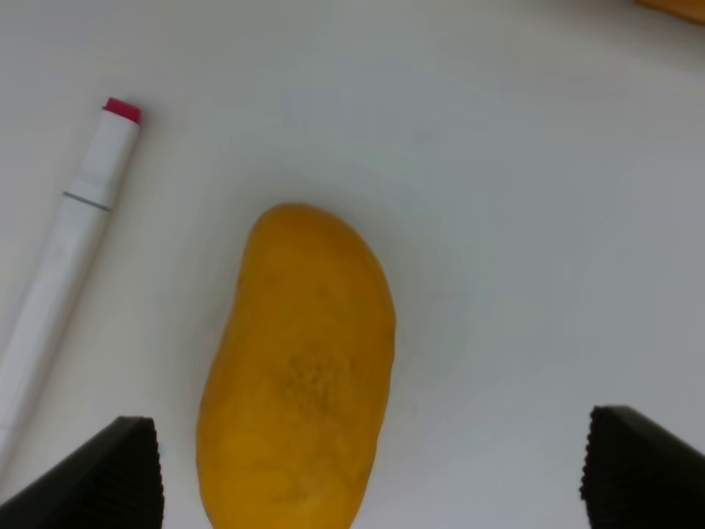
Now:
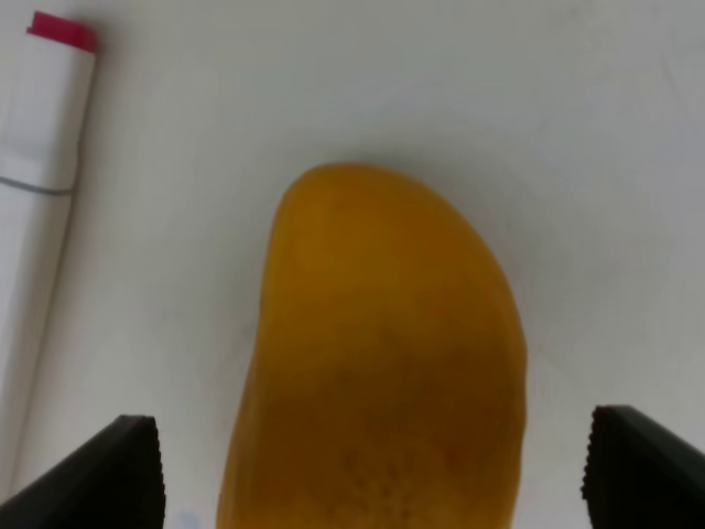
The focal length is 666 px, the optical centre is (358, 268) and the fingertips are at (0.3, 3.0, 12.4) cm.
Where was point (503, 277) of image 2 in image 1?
[384, 274]
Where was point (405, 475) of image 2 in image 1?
[327, 371]
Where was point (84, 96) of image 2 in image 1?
[131, 151]
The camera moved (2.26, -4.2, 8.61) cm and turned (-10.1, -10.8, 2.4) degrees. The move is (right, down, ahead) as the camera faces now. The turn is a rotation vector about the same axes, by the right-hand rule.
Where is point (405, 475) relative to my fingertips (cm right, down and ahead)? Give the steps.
Same point in image 1: (327, 371)
Lens distortion: small
Corrected for the turn = (327, 371) rotated by (10.1, 10.8, -2.4) degrees = (455, 251)
Shift in y = 251 − 475 = -224 px
Pixels from centre = 251 − 268 = -17 px
Depth = (focal length × move down − pixels from centre × move ahead) ÷ shift = (666 × (-4.2) − (-17) × 8.61) ÷ (-224) = (-2797.2 − (-146.37)) ÷ (-224) = -2650.83 ÷ (-224) = 11.8 cm
Right of the camera = (x − centre x) × depth ÷ focal length = (405 − 358) × 11.8 ÷ 666 = 0.8 cm
Down from the camera = (y − centre y) × depth ÷ focal length = (475 − 268) × 11.8 ÷ 666 = 3.7 cm
From the fingertips = (right, down, depth) − fingertips = (0.8, 3.7, 11.8) − (0.3, 3.0, 12.4) = (0.5, 0.7, -0.6) cm
Between the fingers? yes
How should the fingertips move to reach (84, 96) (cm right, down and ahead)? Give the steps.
Same point in image 1: (131, 151)
Lens distortion: small
Corrected for the turn = (131, 151) rotated by (10.1, 10.8, -2.4) degrees = (250, 40)
Shift in x = 250 − 84 = 166 px
Pixels from centre = 250 − 358 = -108 px
Depth = (focal length × move right − pixels from centre × move ahead) ÷ shift = (666 × 2.26 − (-108) × 8.61) ÷ 166 = (1505.16 − (-929.88)) ÷ 166 = 2435.04 ÷ 166 = 14.7 cm
Right of the camera = (x − centre x) × depth ÷ focal length = (84 − 358) × 14.7 ÷ 666 = -6.0 cm
Down from the camera = (y − centre y) × depth ÷ focal length = (96 − 268) × 14.7 ÷ 666 = -3.8 cm
From the fingertips = (right, down, depth) − fingertips = (-6.0, -3.8, 14.7) − (0.3, 3.0, 12.4) = (-6.3, -6.8, 2.3) cm
Between the fingers? no
